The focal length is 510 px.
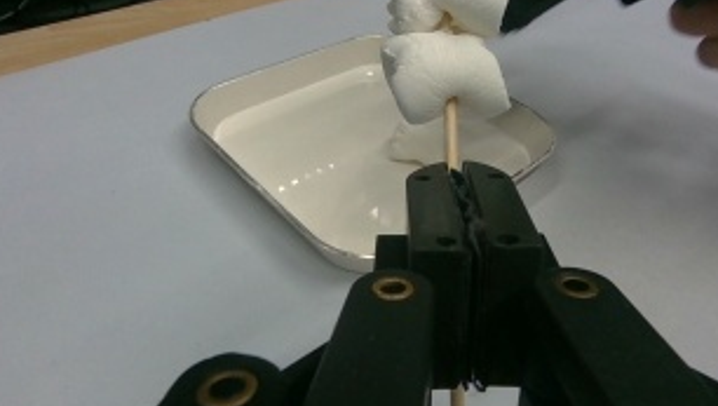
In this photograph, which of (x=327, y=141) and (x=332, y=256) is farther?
(x=327, y=141)

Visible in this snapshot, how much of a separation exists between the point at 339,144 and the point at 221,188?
65 mm

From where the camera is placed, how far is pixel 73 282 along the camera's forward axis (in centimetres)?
21.2

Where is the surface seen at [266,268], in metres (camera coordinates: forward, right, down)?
(0.218, -0.038, 0.027)

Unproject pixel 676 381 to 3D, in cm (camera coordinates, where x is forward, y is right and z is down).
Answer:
(5.2, 3.4, 1.9)

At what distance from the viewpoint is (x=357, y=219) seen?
238mm

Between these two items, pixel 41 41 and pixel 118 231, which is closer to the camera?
pixel 118 231

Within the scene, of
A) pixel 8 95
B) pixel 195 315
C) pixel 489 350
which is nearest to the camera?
pixel 489 350

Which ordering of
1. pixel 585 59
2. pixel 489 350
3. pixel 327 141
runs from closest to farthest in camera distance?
1. pixel 489 350
2. pixel 327 141
3. pixel 585 59

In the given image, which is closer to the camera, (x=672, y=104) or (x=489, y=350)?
(x=489, y=350)

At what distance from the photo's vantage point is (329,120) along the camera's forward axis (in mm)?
292

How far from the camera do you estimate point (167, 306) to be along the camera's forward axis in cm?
20.5

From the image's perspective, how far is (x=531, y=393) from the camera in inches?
2.95

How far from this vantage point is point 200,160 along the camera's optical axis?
267mm

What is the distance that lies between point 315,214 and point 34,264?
0.376ft

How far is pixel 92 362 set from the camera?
0.617ft

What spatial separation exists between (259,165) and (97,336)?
10.6 cm

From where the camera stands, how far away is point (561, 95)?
32.3cm

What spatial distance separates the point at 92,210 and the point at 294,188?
0.09m

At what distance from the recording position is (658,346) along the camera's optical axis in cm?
5.7

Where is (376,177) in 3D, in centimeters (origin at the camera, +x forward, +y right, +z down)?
(25.8, 0.9, -1.3)

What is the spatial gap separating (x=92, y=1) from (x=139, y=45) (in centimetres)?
170.4

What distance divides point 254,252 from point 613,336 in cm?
18.1
